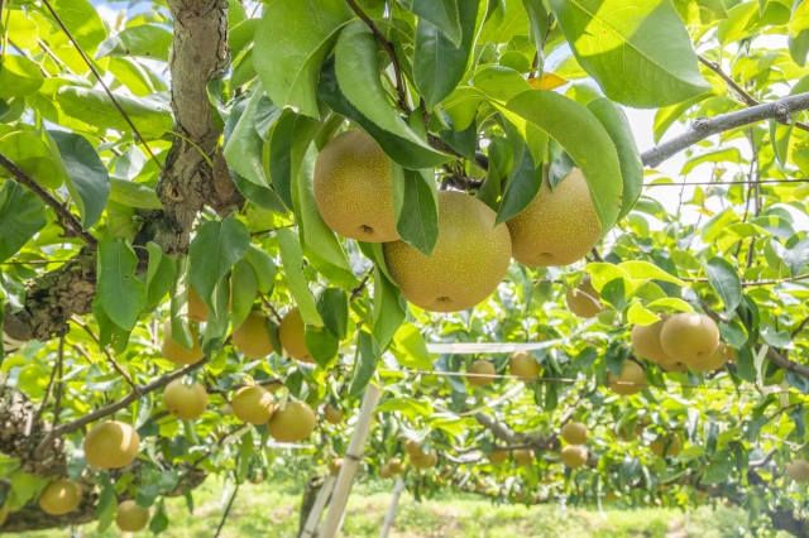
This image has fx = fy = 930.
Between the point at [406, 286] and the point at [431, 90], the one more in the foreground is the point at [431, 90].
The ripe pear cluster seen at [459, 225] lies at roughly 67.5 centimeters from the camera.
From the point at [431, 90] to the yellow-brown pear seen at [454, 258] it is 15.3 centimeters.
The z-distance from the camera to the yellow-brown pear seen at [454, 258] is 67.6 centimeters.
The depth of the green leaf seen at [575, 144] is 60.5 centimeters.
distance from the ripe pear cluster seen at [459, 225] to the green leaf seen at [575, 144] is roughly 11.1 centimeters
